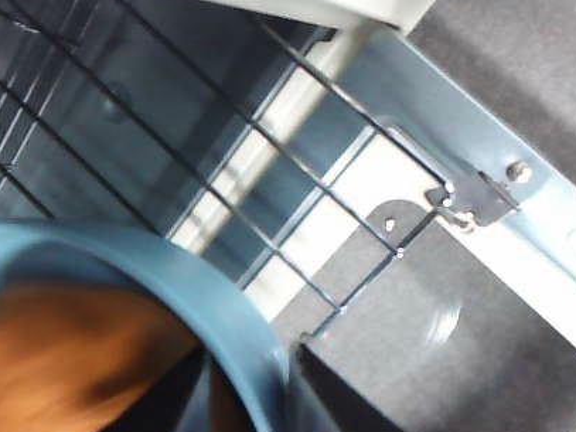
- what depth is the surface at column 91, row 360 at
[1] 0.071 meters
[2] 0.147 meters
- 2
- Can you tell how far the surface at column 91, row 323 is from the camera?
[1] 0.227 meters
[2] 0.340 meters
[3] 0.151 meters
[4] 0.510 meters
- 3
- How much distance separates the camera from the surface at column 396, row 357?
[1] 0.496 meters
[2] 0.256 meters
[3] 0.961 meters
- 2
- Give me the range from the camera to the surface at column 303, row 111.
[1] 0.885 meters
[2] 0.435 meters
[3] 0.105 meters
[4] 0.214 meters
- 4
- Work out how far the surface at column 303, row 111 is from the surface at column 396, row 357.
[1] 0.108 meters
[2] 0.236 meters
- 1
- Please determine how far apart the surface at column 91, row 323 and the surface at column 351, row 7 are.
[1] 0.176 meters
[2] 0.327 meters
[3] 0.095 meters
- 3
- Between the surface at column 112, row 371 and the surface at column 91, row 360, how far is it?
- 0.006 meters
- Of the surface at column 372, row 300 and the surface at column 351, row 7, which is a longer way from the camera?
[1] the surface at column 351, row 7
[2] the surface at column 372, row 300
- 2
